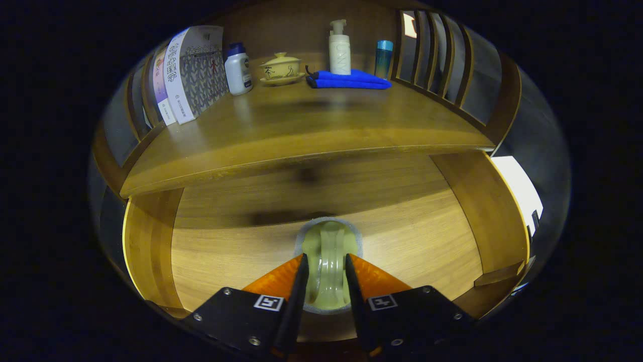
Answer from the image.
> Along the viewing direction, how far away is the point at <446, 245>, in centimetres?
Approximately 17.1 cm.
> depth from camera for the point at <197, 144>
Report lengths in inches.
Approximately 5.0 in.
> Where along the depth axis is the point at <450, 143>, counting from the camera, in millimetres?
Approximately 131 mm.
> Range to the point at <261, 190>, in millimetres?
Approximately 227 mm.
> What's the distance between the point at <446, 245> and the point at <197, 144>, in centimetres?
Approximately 33.9 cm.
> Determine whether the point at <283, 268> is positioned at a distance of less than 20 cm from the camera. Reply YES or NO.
YES.
